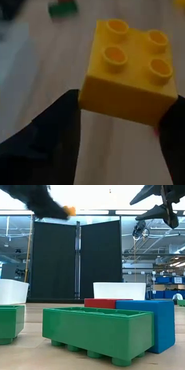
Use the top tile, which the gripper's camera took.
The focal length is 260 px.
Q1. What gripper opening do I need for the brick at (x=130, y=70) in mm?
A1. 30

Q2. what depth is the brick at (x=130, y=70) at
In mm, please.
A2. 87

